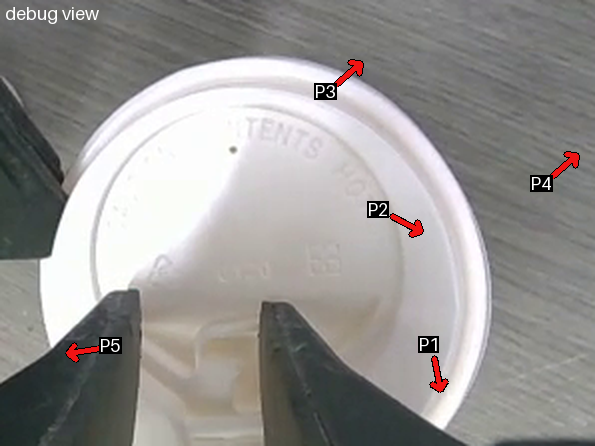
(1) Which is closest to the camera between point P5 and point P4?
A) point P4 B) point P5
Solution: B) point P5
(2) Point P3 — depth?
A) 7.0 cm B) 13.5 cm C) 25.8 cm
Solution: C) 25.8 cm
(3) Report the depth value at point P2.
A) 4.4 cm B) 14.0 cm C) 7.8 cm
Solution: B) 14.0 cm
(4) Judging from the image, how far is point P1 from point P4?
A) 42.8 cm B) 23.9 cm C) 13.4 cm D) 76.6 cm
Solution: C) 13.4 cm
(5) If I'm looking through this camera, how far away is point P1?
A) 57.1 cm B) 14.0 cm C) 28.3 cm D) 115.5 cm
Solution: B) 14.0 cm
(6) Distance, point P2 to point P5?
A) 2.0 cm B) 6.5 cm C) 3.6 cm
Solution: B) 6.5 cm
